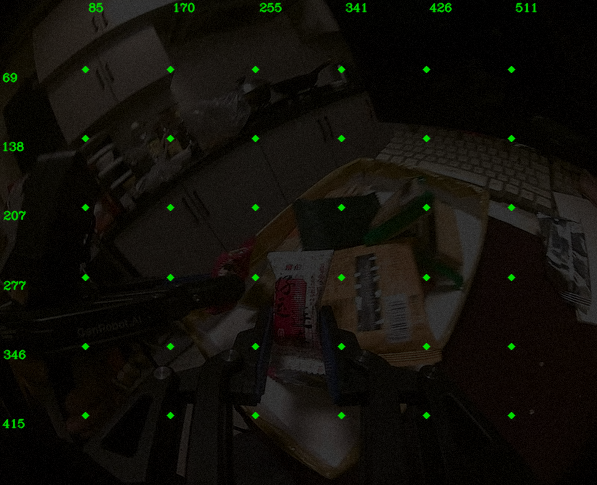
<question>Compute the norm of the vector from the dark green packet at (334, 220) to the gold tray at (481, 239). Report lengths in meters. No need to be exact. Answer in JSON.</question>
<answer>{"answer_m": 0.13}</answer>
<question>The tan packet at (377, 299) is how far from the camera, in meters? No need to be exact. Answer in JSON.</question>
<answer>{"answer_m": 0.13}</answer>
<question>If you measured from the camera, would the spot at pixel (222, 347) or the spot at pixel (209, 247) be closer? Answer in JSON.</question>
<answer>{"answer": "spot at pixel (222, 347)"}</answer>
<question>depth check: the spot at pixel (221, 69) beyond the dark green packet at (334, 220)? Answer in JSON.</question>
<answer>{"answer": true}</answer>
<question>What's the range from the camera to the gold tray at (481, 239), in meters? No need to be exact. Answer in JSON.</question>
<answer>{"answer_m": 0.14}</answer>
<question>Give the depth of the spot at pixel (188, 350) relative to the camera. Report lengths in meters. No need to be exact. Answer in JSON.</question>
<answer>{"answer_m": 1.01}</answer>
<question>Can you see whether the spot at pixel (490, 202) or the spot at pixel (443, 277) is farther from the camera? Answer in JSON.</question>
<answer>{"answer": "spot at pixel (490, 202)"}</answer>
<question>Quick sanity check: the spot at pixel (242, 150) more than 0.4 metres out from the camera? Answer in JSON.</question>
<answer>{"answer": true}</answer>
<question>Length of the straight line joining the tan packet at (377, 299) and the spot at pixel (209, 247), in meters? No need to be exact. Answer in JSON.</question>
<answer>{"answer_m": 0.93}</answer>
